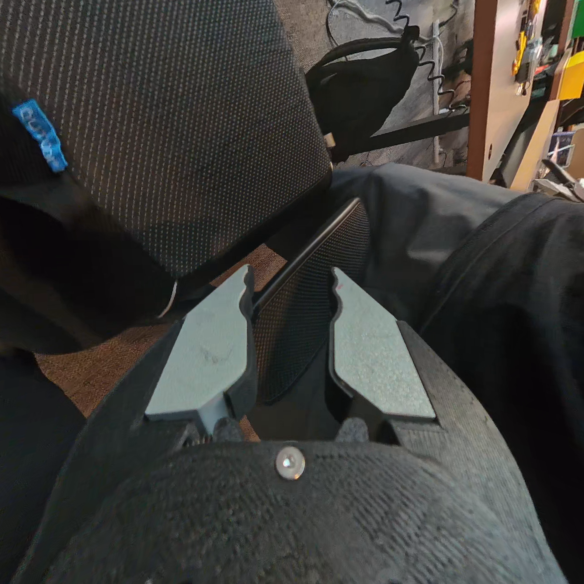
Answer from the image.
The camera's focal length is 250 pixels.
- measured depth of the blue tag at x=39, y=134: 6.5 in.
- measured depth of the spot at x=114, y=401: 2.6 in.
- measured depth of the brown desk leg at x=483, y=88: 18.8 in.
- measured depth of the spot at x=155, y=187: 8.2 in.
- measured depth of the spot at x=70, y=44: 6.7 in.
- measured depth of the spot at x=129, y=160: 7.7 in.
